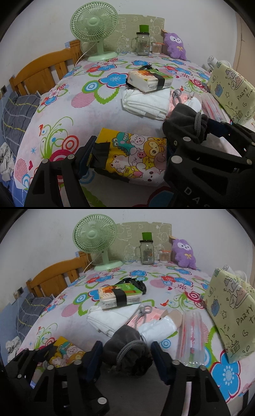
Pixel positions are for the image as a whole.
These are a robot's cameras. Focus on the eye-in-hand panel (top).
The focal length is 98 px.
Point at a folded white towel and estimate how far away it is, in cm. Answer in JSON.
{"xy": [146, 101], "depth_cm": 14.4}
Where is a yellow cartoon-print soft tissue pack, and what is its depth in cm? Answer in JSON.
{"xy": [135, 153], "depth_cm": 8.6}
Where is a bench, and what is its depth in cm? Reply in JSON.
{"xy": [79, 111], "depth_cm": 16.8}
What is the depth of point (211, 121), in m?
0.097
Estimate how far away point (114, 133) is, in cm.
10.4
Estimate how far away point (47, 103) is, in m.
0.190
